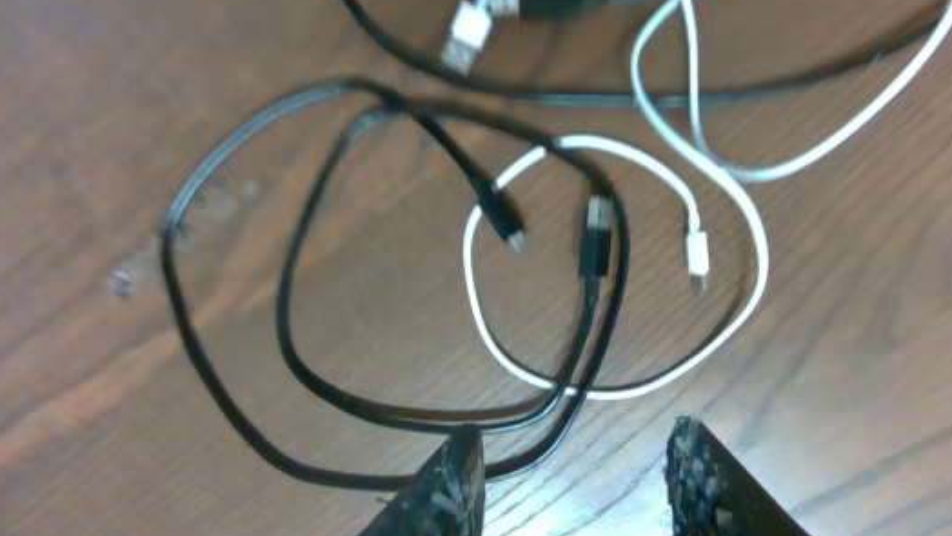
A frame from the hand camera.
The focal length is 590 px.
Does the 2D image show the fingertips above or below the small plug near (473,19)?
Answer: Below.
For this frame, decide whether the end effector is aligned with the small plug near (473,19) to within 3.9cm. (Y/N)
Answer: N.
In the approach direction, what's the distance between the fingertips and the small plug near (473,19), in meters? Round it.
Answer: 0.20
